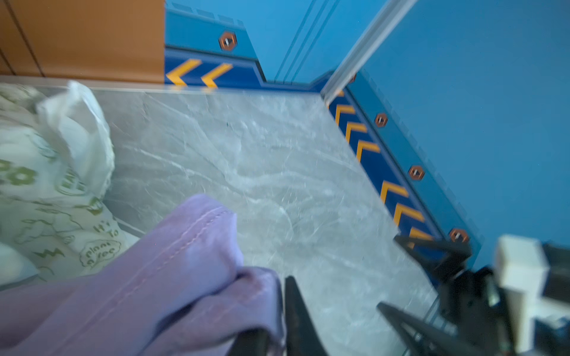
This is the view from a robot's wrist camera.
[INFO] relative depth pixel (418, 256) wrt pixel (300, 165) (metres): -0.280
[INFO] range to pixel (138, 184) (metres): 0.349
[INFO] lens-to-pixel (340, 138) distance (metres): 0.708
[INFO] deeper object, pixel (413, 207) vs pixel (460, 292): pixel (413, 207)
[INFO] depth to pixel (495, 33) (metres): 0.457
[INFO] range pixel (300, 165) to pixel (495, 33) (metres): 0.529
